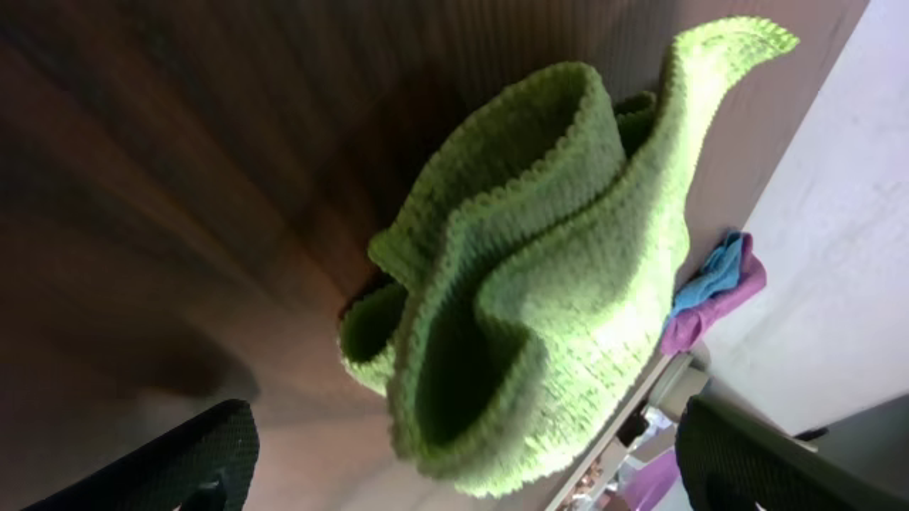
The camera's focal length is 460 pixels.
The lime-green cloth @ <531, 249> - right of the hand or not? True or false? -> True
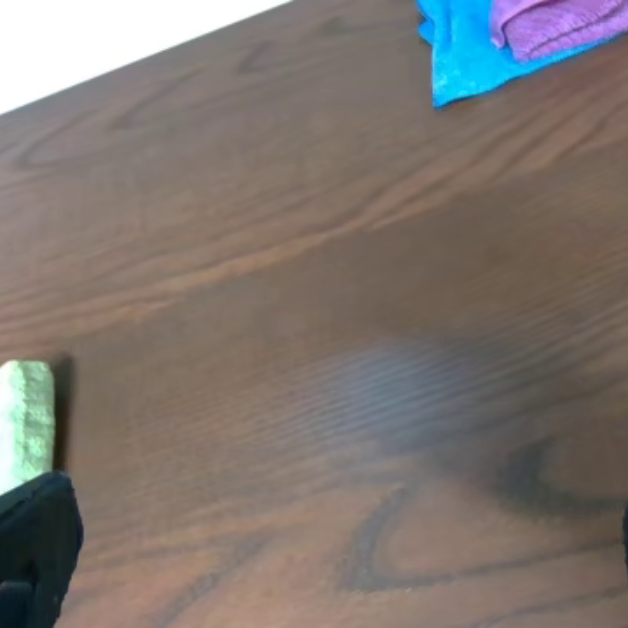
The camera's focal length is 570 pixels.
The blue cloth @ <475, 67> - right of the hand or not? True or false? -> True
